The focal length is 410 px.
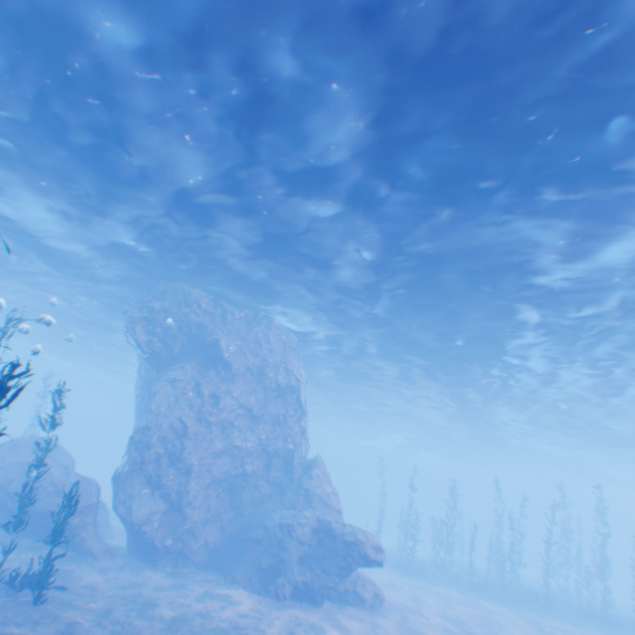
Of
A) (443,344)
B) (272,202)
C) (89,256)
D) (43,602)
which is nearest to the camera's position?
(43,602)

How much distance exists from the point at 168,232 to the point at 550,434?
35726 millimetres

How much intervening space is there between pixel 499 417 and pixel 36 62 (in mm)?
35974

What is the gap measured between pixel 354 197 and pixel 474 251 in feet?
15.5

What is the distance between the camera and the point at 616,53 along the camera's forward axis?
8439 millimetres

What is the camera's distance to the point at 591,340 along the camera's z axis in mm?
19221

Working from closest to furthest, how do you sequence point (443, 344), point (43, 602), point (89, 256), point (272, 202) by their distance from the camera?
1. point (43, 602)
2. point (272, 202)
3. point (89, 256)
4. point (443, 344)

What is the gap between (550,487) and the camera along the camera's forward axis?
70982 millimetres

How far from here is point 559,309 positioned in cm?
1725

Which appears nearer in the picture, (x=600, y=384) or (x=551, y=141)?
(x=551, y=141)

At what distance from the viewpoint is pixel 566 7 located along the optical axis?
7.87 m

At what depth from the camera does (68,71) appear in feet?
34.7

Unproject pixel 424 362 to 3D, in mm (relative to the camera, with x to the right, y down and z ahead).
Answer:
(6474, 2849, 25709)

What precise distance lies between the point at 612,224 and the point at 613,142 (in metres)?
3.18

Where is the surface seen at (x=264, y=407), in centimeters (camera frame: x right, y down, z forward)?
(-277, 468, 2079)

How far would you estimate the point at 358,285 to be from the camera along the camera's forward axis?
18233 mm

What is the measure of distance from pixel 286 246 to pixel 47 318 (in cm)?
950

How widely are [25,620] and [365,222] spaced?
14.2 metres

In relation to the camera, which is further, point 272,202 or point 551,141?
point 272,202

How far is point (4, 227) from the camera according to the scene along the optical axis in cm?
1897

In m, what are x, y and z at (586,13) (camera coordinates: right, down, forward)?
(4.68, -5.29, 7.92)

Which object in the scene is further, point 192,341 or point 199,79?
point 192,341

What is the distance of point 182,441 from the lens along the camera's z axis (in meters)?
17.3
